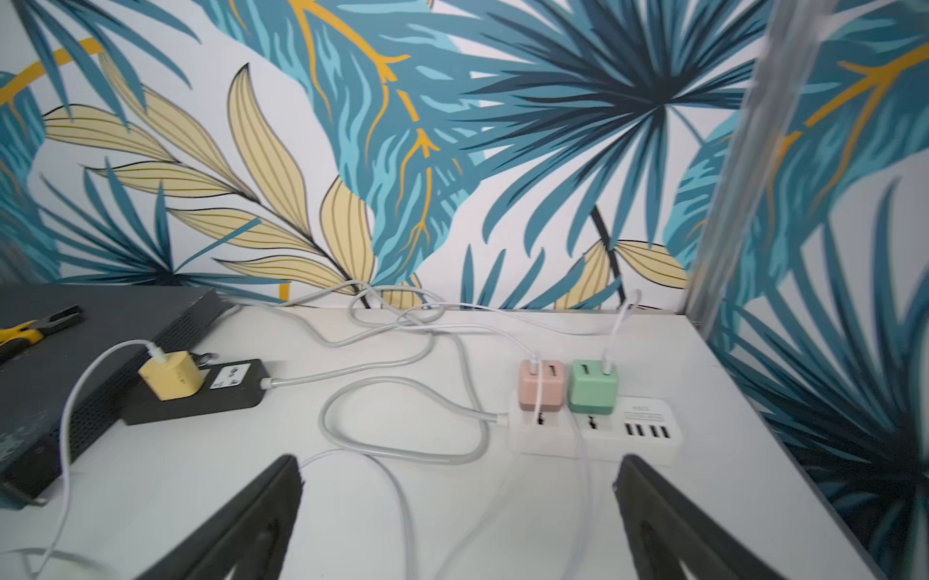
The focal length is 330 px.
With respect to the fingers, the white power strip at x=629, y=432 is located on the right.
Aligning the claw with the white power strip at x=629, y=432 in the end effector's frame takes 16.2cm to the right and 16.8cm down.
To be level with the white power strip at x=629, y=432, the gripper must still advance 15.8cm.
